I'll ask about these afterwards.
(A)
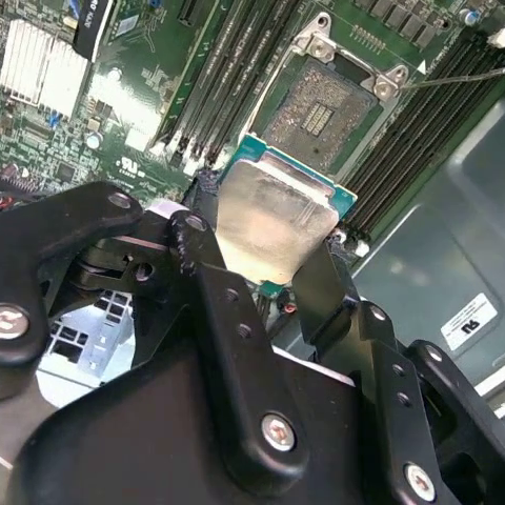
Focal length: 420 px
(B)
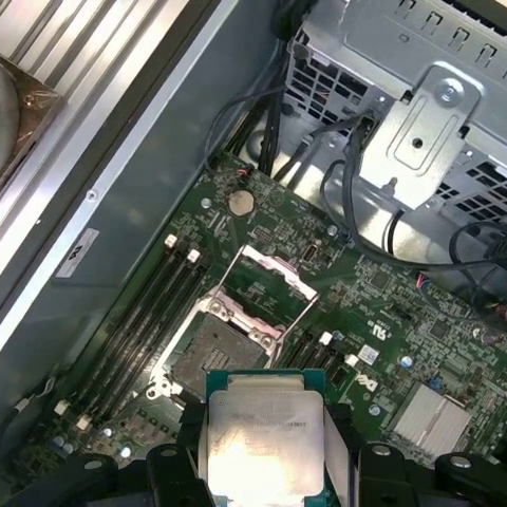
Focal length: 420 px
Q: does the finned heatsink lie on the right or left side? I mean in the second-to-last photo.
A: Left.
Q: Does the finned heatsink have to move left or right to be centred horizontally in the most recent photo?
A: Left.
